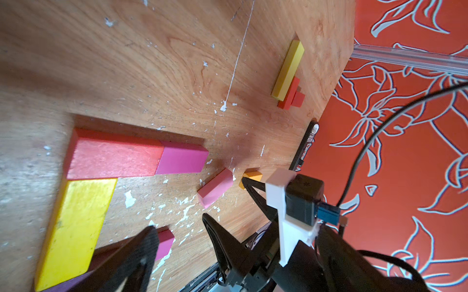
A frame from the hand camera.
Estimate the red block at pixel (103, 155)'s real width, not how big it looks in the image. About 0.032 m.
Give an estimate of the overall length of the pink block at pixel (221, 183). About 0.065 m.
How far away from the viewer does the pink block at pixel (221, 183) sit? About 0.258 m.
